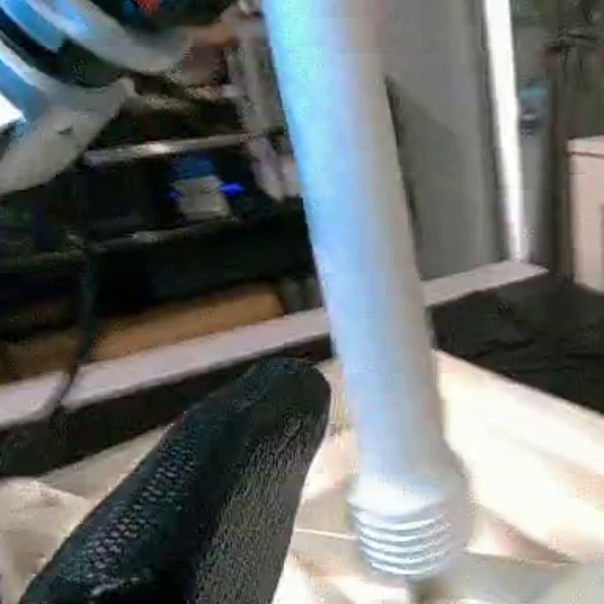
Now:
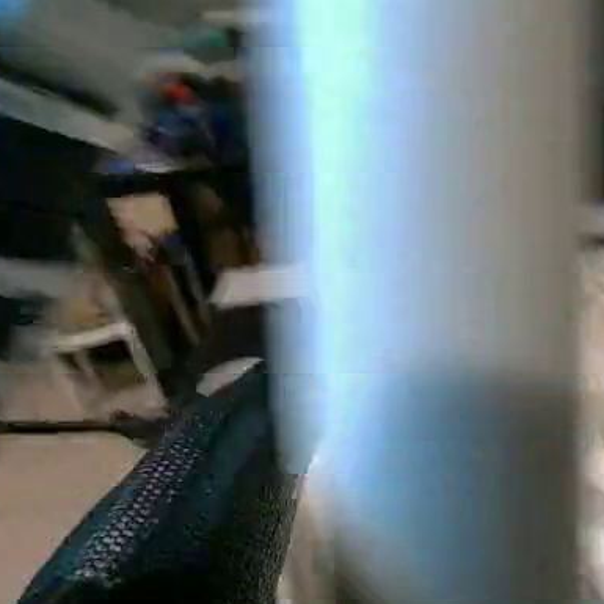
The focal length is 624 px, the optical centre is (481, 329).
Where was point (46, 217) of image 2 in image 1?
out of view
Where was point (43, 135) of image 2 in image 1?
out of view
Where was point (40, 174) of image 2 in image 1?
out of view
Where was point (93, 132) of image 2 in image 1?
out of view
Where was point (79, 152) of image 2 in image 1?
out of view
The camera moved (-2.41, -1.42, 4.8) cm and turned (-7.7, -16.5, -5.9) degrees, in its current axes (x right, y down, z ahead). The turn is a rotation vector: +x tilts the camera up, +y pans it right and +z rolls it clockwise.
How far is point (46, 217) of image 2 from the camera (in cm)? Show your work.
Match in image 1: out of view, so can't triangulate
Depth by eye ≈ 19.7 cm
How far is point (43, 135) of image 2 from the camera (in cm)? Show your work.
Match in image 1: out of view, so can't triangulate
Depth by eye ≈ 18.8 cm
